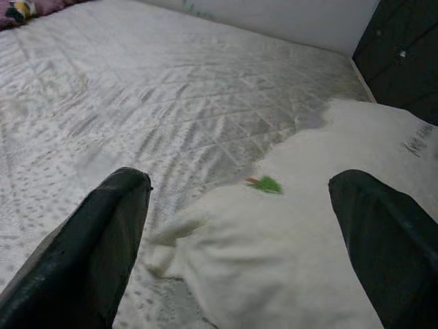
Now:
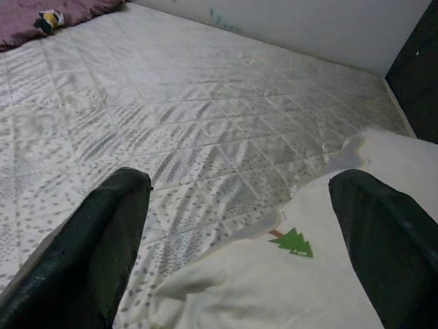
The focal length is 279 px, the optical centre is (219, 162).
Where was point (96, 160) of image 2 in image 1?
[83, 137]
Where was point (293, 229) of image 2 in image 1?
[267, 175]
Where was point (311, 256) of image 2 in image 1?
[282, 193]
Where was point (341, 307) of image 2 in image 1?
[306, 227]
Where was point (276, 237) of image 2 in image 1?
[252, 182]
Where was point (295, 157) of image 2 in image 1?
[270, 129]
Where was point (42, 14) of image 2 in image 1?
[12, 3]
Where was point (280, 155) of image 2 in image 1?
[256, 128]
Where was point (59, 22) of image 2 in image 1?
[31, 12]
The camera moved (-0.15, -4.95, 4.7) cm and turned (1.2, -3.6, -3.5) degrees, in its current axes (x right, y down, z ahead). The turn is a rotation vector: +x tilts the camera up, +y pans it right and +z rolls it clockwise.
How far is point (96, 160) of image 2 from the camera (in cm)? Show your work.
In image 1: (83, 137)
Lens distortion: small
Without the rotation = (83, 137) rotated by (-1.2, 3.6, 3.5) degrees = (106, 136)
Shift in y = 136 − 160 = -24 px
Pixels from centre = 136 − 162 = -26 px
Depth = (focal length × move down − pixels from centre × move ahead) / shift = (279 × (-4.95) − (-26) × 4.7) / (-24) = (-1381.05 − (-122.2)) / (-24) = -1258.85 / (-24) = 52.5 cm
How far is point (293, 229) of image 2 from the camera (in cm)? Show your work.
In image 1: (267, 175)
Lens distortion: small
Without the rotation = (267, 175) rotated by (-1.2, 3.6, 3.5) degrees = (284, 185)
Shift in y = 185 − 229 = -44 px
Pixels from centre = 185 − 162 = 23 px
Depth = (focal length × move down − pixels from centre × move ahead) / shift = (279 × (-4.95) − 23 × 4.7) / (-44) = (-1381.05 − 108.1) / (-44) = -1489.15 / (-44) = 33.8 cm
